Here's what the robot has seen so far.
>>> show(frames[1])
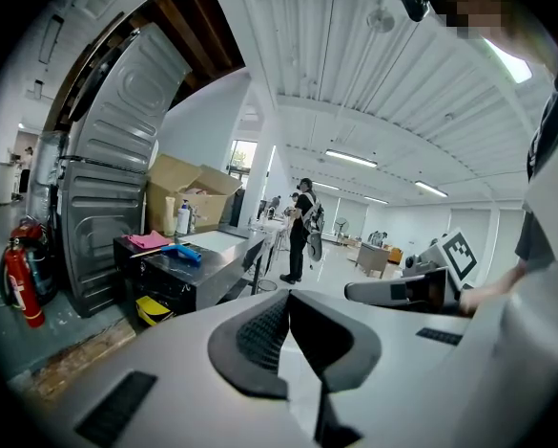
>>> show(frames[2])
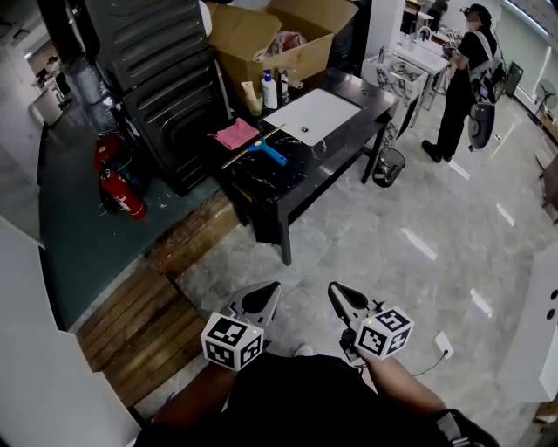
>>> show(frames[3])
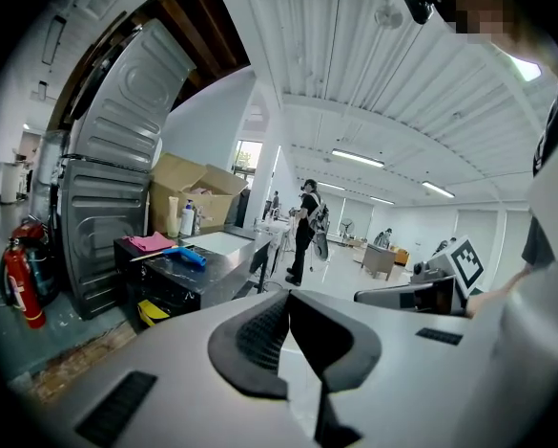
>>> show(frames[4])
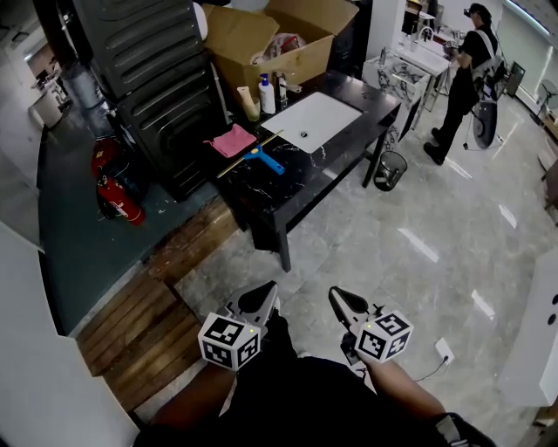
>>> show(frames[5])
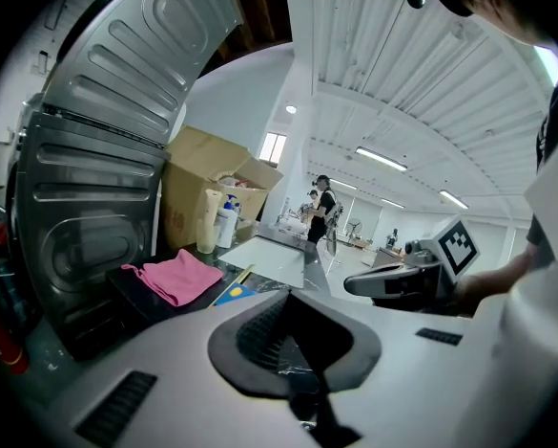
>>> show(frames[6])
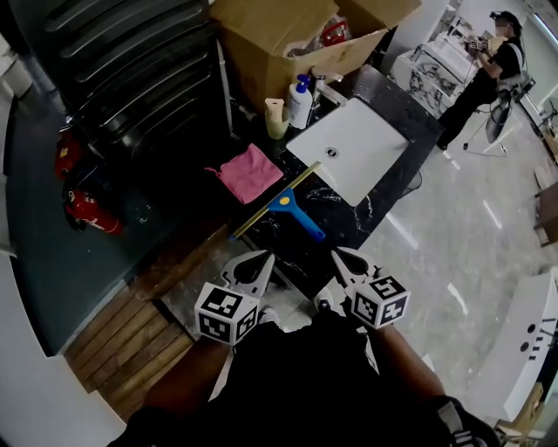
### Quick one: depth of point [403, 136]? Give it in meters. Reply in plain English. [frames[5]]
The camera is 1.78 m from point [403, 136].

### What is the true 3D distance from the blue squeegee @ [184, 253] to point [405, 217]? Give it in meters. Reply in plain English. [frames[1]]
About 5.64 m.

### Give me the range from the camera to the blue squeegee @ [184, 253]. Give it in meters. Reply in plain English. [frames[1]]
It's about 0.49 m away.

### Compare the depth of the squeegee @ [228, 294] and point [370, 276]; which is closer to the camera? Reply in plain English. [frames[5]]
The nearer one is point [370, 276].

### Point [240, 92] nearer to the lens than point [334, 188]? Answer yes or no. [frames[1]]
Yes

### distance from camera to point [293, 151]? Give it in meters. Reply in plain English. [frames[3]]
It's 3.65 m away.

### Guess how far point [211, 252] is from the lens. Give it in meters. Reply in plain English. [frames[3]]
The depth is 0.60 m.

